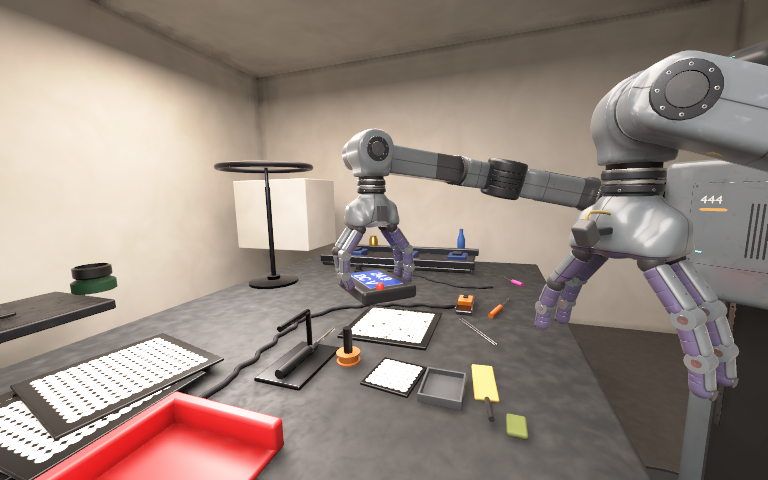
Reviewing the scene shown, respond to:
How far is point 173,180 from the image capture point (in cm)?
275.8

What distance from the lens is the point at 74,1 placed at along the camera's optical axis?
82.10 inches

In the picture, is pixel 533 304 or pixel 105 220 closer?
pixel 533 304

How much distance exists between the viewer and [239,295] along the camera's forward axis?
1.545 m

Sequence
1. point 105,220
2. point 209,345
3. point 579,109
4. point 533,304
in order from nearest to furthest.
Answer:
point 209,345, point 533,304, point 105,220, point 579,109

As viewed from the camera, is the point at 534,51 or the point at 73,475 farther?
the point at 534,51

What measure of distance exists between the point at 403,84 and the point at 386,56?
1.077 feet

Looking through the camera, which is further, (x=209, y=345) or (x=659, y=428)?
(x=659, y=428)

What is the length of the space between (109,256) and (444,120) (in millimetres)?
2950

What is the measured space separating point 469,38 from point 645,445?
10.124 ft

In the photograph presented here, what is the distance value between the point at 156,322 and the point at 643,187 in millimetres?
1504

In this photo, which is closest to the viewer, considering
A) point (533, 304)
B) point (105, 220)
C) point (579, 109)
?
point (533, 304)

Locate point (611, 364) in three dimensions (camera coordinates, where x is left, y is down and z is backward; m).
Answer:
(-1.588, 0.869, -2.230)

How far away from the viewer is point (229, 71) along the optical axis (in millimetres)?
3292

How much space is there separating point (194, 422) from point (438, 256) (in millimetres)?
1777

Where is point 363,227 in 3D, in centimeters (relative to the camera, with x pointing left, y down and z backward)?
(4.1, -2.5, -63.3)

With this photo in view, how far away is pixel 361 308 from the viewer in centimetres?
133.6

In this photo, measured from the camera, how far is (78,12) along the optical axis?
2107 millimetres

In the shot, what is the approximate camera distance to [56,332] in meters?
2.048

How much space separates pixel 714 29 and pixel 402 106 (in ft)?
7.833

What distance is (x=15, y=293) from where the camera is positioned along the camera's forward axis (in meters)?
1.867

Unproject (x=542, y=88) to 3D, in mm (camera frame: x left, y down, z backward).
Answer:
(-1360, -1300, -2742)

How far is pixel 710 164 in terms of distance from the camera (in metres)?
0.683
